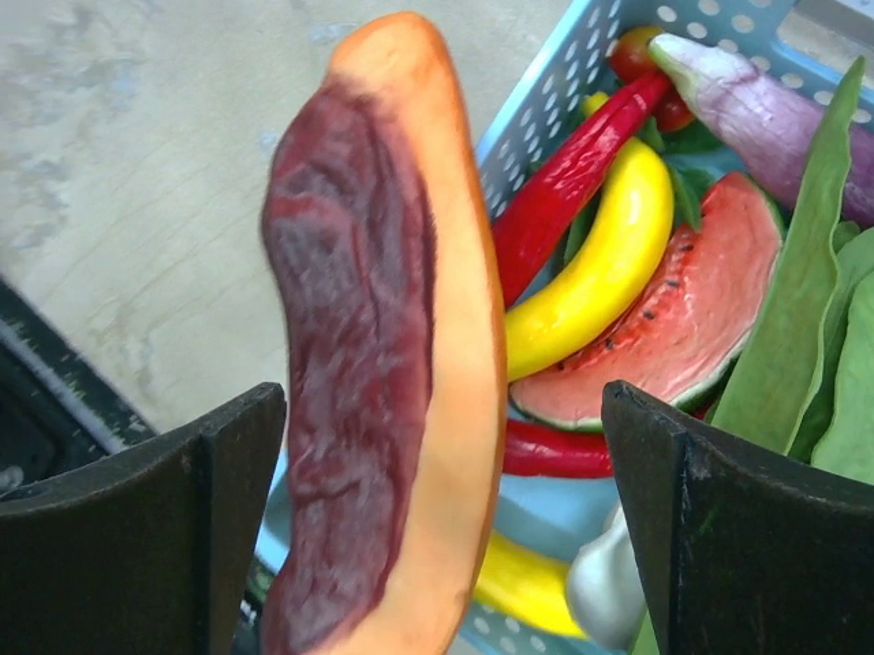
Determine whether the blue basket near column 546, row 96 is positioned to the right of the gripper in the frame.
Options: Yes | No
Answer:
Yes
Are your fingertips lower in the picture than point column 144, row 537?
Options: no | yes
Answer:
no
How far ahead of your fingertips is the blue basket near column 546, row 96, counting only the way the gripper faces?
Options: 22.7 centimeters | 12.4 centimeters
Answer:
12.4 centimeters
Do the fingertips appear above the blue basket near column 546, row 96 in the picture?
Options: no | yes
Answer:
no
